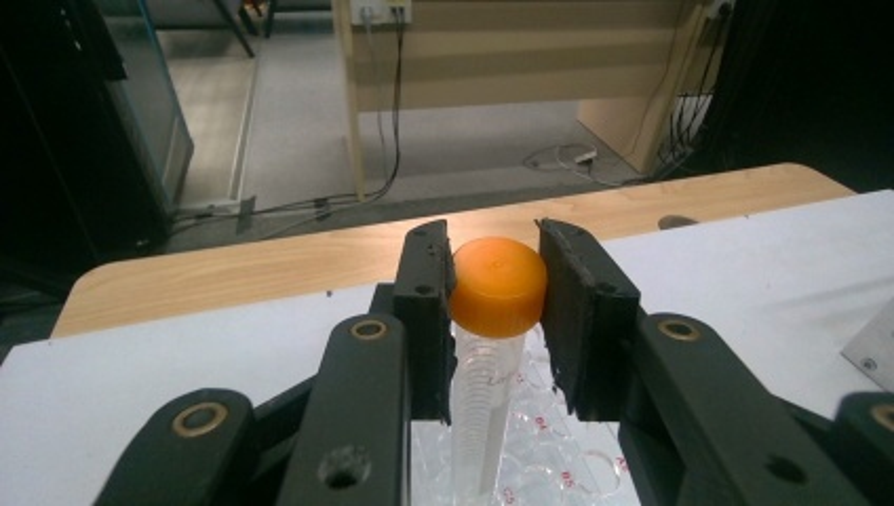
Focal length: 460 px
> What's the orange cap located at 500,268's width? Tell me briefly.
I'd put it at 18 millimetres.
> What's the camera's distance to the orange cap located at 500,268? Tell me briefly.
Somewhere near 90 millimetres.
